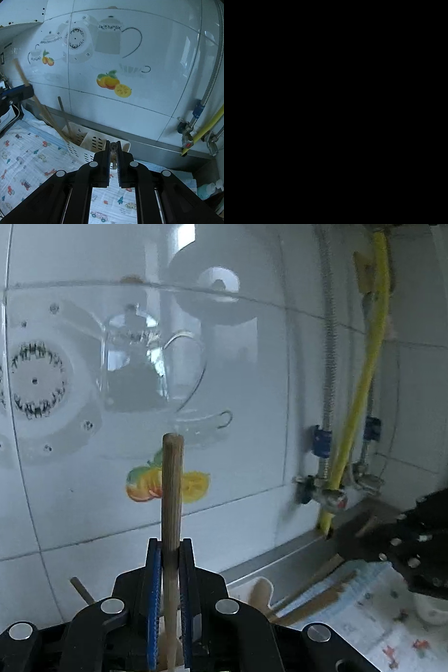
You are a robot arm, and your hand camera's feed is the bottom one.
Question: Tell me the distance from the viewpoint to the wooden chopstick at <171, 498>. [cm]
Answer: It's 10.8 cm away.

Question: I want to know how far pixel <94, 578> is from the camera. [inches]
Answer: Estimated at 11.0 in.

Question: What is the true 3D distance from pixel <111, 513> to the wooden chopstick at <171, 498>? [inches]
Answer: approx 7.9 in

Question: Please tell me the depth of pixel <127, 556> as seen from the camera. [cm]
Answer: 30.0 cm or so.

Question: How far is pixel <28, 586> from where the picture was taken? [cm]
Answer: Close to 23.3 cm.

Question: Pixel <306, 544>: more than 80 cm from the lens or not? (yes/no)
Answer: No.

